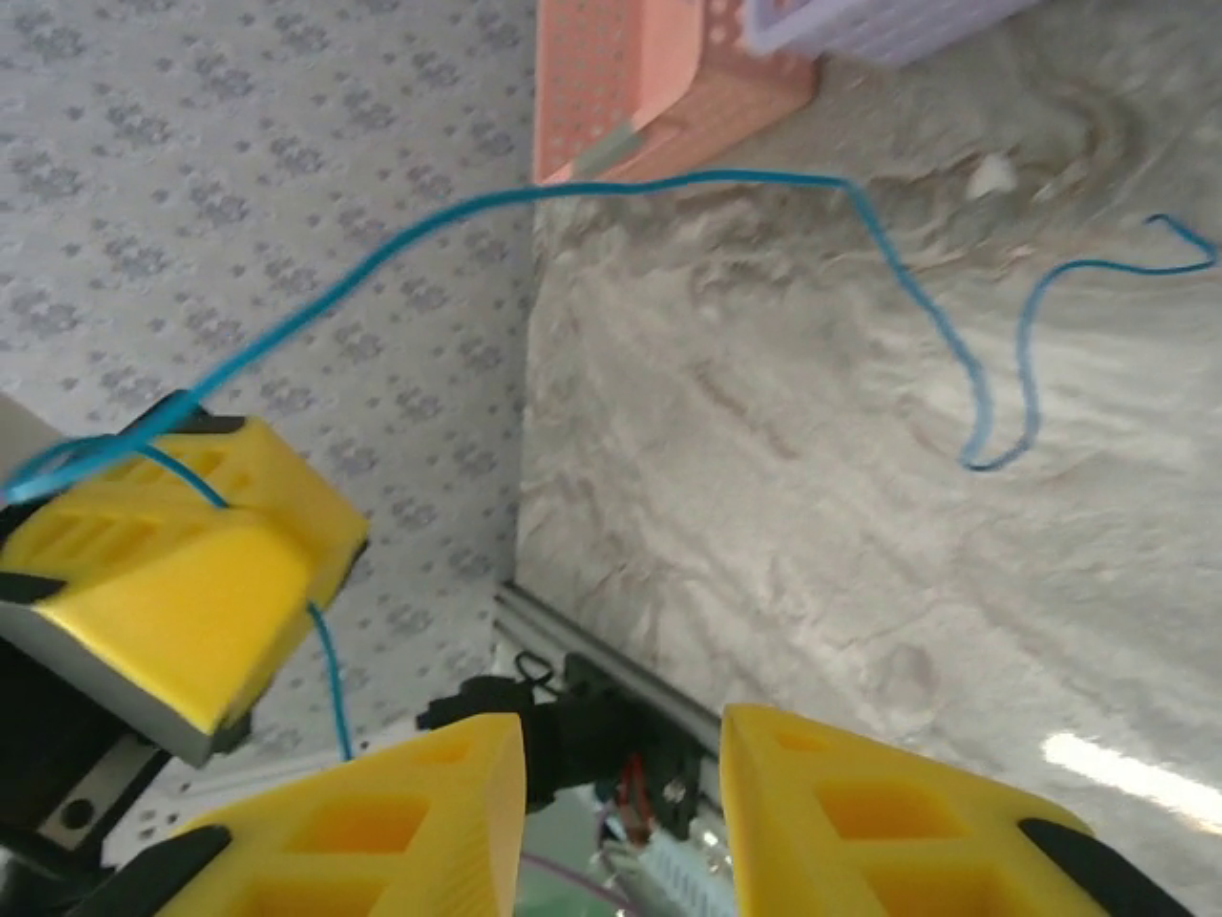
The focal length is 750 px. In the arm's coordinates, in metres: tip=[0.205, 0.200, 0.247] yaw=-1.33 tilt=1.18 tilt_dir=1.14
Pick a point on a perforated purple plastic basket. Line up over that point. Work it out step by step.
Perforated purple plastic basket: at (888, 33)
Going straight down, the gripper lands: right of the picture
Gap right in the picture ≈ -0.101 m
Gap up in the picture ≈ 0.244 m
Picture right, in the arm's axes = (cos(yaw), sin(yaw)) = (cos(-1.33), sin(-1.33)) = (0.238, -0.971)
Picture up, in the arm's axes = (-sin(yaw), cos(yaw)) = (0.971, 0.238)
Move = gap right × picture right + gap up × picture up = -0.101 × (0.238, -0.971) + 0.244 × (0.971, 0.238) = (0.213, 0.156) m
Target = tip + move = (0.205, 0.200) + (0.213, 0.156) = (0.418, 0.356) m
Length of the move = √(0.213² + 0.156²) = 0.264 m
Lined up already (within 0.02 m)? 0.264 ≥ 0.02, so no
